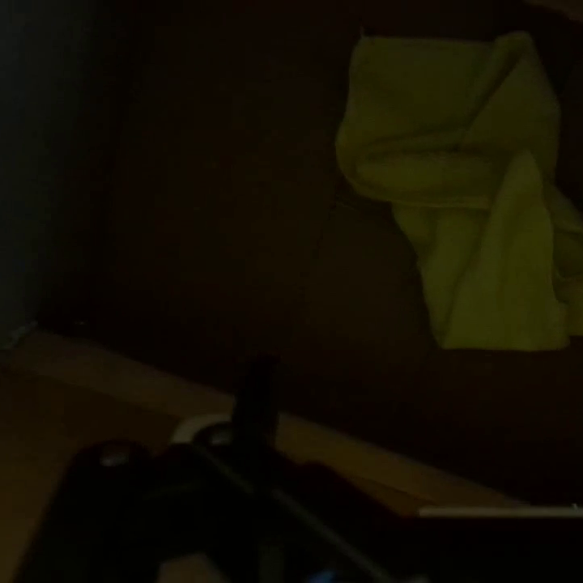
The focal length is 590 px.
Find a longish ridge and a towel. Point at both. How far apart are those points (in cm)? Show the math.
Longish ridge: at (428, 172), depth ≈ 37.8 cm
Towel: at (497, 223), depth ≈ 36.8 cm
Offset in the image plane ≈ 5.3 cm
Depth offset = 37.8 - 36.8 = 1.0 cm
Straight-line distance = sqrt(offset in the image plane^2 + depth offset^2) = sqrt(5.3^2 + 1.0^2) = 5.4 cm
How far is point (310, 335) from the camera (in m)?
0.474
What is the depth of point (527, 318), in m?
0.395
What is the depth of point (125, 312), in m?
0.494
